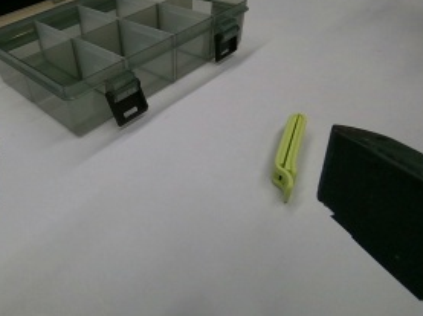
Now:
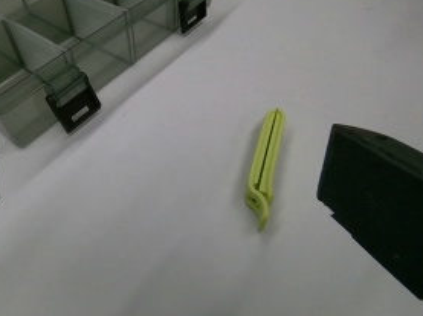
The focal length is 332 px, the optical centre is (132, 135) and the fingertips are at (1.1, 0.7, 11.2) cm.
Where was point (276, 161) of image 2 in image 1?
[298, 150]
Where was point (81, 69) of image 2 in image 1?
[135, 75]
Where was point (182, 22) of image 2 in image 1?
[216, 52]
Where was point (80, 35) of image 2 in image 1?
[132, 53]
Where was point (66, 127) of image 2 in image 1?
[119, 121]
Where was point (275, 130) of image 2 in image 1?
[298, 128]
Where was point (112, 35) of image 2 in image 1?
[161, 52]
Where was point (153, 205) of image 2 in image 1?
[192, 181]
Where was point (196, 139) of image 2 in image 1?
[229, 136]
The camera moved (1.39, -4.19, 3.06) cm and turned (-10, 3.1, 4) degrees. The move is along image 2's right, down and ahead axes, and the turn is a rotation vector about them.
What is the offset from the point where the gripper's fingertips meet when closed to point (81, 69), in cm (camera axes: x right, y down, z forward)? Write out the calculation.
In image 1: (135, 75)
Lens distortion: small
Corrected for the turn = (135, 75) rotated by (10, -3.1, -4) degrees = (110, 13)
Disparity in y = 13 − 69 = -56 px
Pixels from centre = 13 − 135 = -122 px
Depth = (focal length × move down − pixels from centre × move ahead) / disparity = (332 × (-4.19) − (-122) × 3.06) / (-56) = (-1391.08 − (-373.32)) / (-56) = -1017.76 / (-56) = 18.2 cm
Right of the camera = (x − centre x) × depth / focal length = (81 − 132) × 18.2 / 332 = -2.8 cm
Down from the camera = (y − centre y) × depth / focal length = (69 − 135) × 18.2 / 332 = -3.6 cm
From the fingertips = (right, down, depth) − fingertips = (-2.8, -3.6, 18.2) − (1.1, 0.7, 11.2) = (-3.9, -4.3, 7.0) cm
If I closed now, would that point be between the fingertips? no
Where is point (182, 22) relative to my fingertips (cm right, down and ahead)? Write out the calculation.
In image 1: (216, 52)
Lens distortion: small
Corrected for the turn = (216, 52) rotated by (10, -3.1, -4) degrees = (193, -17)
Disparity in y = -17 − 22 = -39 px
Pixels from centre = -17 − 135 = -152 px
Depth = (focal length × move down − pixels from centre × move ahead) / disparity = (332 × (-4.19) − (-152) × 3.06) / (-39) = (-1391.08 − (-465.12)) / (-39) = -925.96 / (-39) = 23.7 cm
Right of the camera = (x − centre x) × depth / focal length = (182 − 132) × 23.7 / 332 = 3.6 cm
Down from the camera = (y − centre y) × depth / focal length = (22 − 135) × 23.7 / 332 = -8.1 cm
From the fingertips = (right, down, depth) − fingertips = (3.6, -8.1, 23.7) − (1.1, 0.7, 11.2) = (2.5, -8.8, 12.5) cm
If I closed now, would that point be between the fingertips? no
